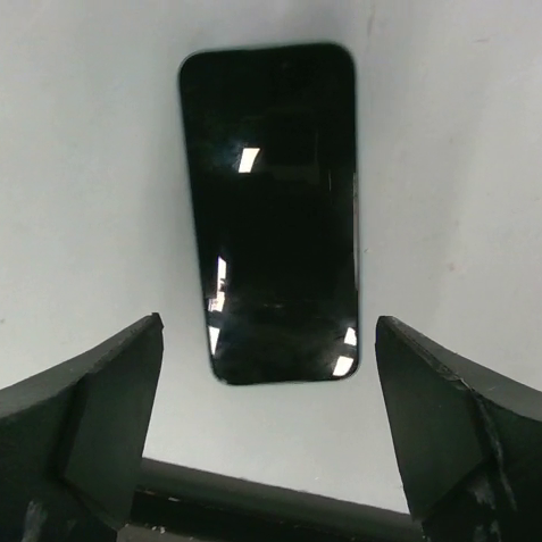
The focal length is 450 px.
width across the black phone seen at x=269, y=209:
0.071 meters.
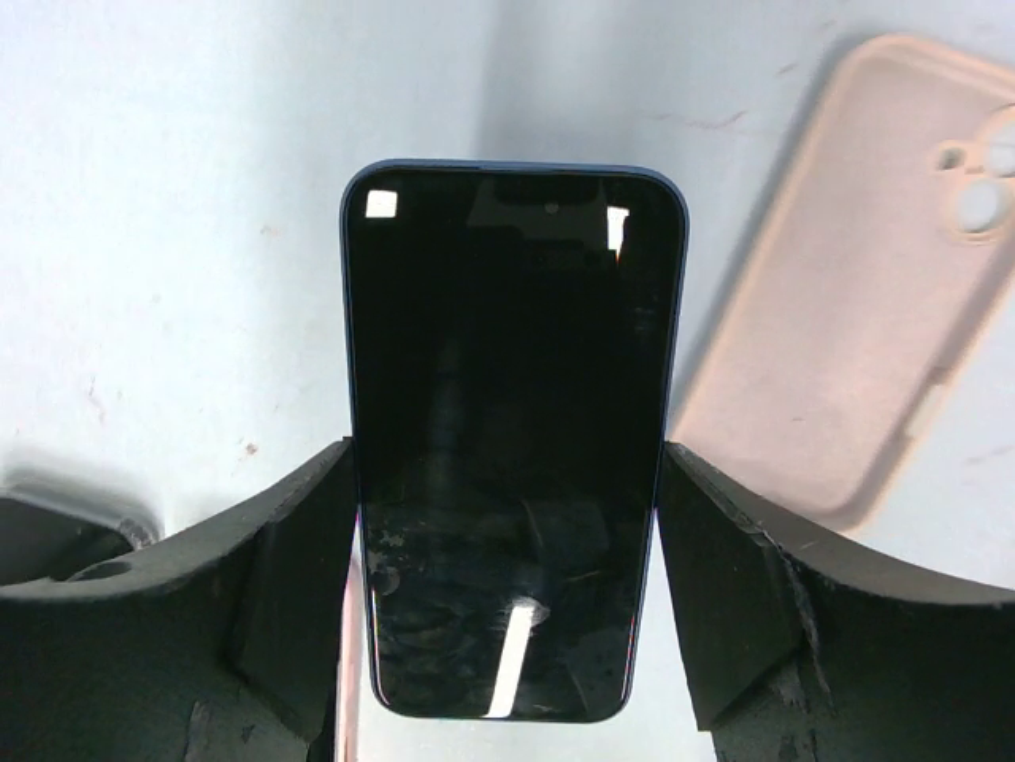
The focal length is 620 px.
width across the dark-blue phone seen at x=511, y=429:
0.069 meters.
